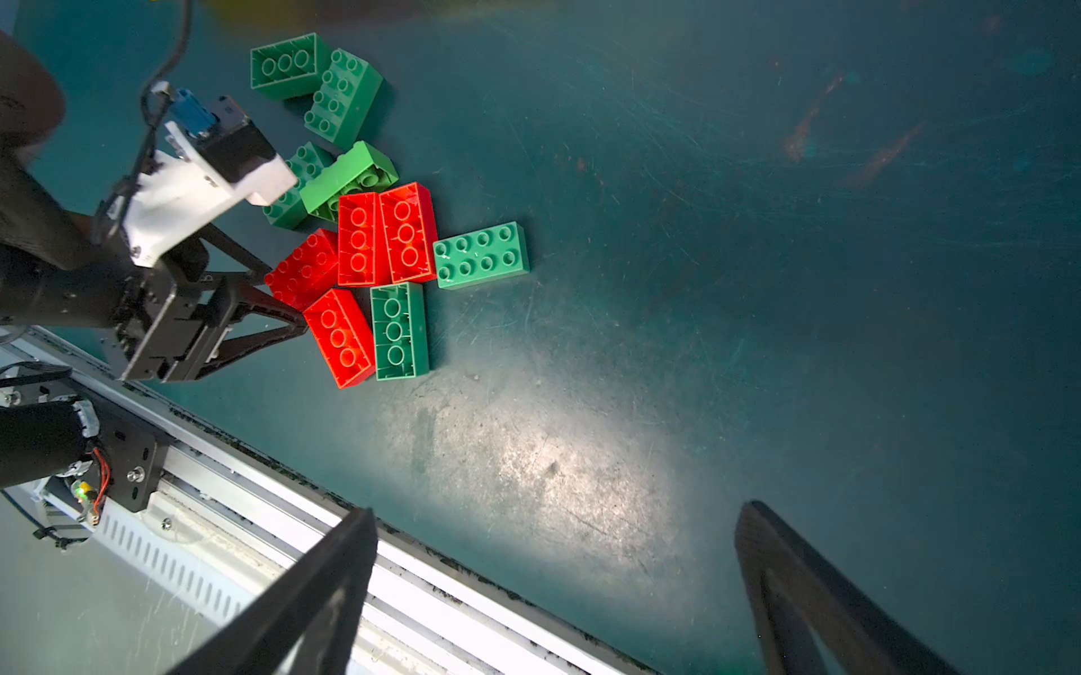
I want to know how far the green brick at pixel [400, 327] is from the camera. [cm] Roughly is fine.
27 cm
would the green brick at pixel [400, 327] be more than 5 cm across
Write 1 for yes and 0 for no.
0
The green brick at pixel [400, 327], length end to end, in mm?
64 mm
